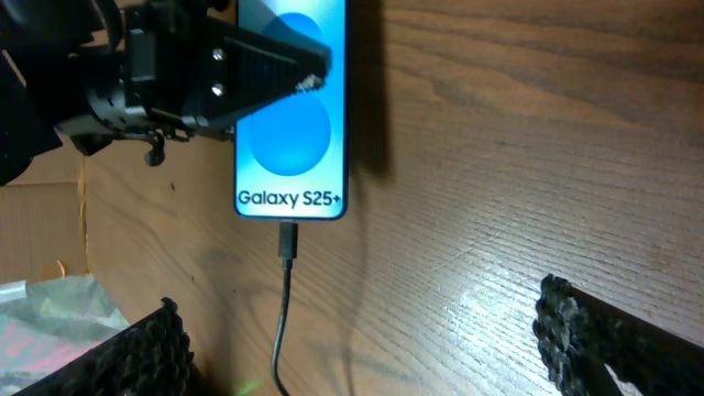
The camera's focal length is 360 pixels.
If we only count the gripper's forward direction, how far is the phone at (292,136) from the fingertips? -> Approx. 14.8 cm.
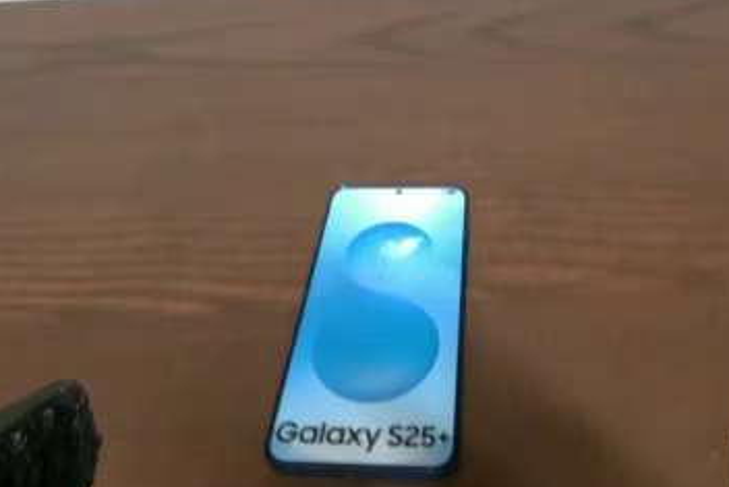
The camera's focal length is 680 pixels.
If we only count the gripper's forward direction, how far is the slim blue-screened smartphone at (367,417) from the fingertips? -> Approx. 13.1 cm.
